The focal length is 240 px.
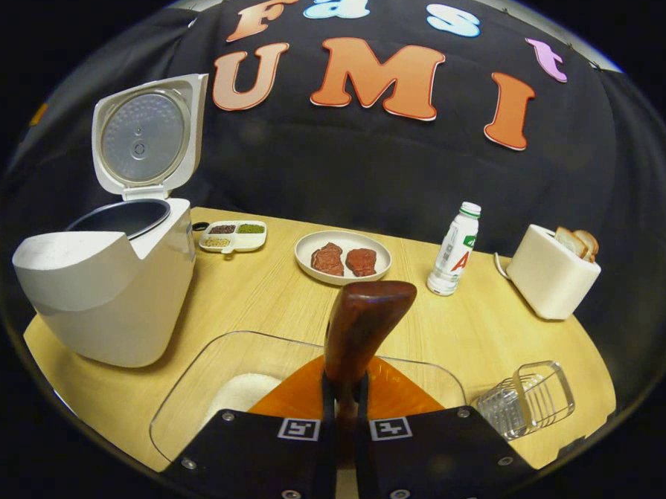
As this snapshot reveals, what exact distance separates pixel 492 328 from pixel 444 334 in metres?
0.107

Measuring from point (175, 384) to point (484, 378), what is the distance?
40.5 centimetres

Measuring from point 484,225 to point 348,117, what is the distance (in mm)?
575

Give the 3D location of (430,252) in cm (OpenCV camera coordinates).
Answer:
(26.5, 0.9, 61.5)

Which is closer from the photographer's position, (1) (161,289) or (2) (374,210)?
(1) (161,289)

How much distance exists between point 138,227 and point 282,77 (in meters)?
0.655

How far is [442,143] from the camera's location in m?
0.580

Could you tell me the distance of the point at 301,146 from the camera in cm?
67.7

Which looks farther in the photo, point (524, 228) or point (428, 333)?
point (524, 228)

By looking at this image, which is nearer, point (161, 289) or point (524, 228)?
point (161, 289)

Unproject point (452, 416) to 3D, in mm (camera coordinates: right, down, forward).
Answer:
(43, 69, 59)

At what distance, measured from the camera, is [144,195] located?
1.090ft

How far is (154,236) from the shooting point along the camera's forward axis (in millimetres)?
226

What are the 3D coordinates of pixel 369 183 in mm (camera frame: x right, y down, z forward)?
(108, -226, 690)

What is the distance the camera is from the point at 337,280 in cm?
43.0

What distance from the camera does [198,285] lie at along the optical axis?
391 mm

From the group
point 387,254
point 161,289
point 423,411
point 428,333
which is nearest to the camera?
point 423,411

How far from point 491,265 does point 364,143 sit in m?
0.537

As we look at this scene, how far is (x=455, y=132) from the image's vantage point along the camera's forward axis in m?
0.553

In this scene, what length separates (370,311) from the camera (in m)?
0.077

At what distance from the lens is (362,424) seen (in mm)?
66

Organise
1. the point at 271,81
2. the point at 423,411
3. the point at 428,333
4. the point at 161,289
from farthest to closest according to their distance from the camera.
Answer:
the point at 271,81
the point at 428,333
the point at 161,289
the point at 423,411

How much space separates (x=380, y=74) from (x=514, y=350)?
81.7cm
